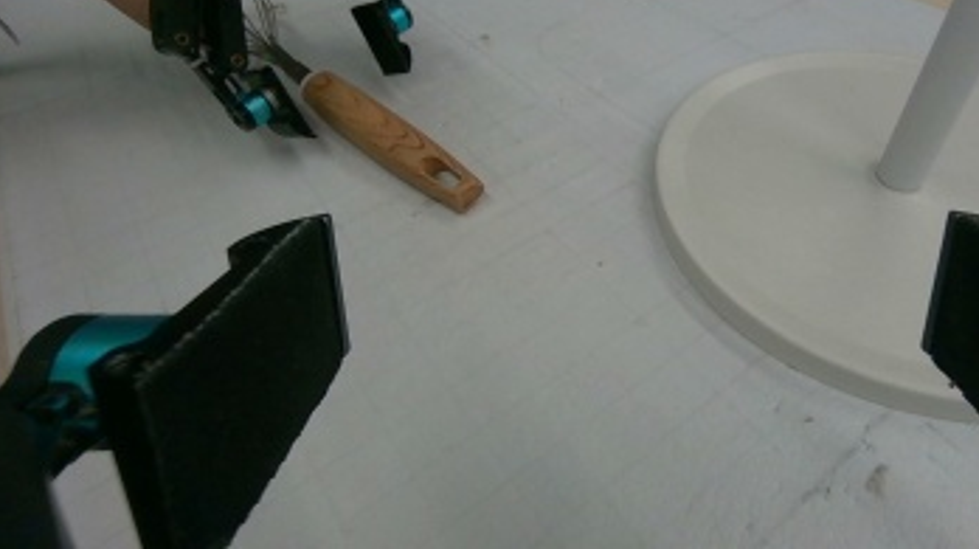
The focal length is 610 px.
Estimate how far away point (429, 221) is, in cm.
26.8
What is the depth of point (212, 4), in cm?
25.3
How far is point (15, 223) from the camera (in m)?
0.274
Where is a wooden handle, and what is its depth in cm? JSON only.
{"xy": [367, 122], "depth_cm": 28.8}
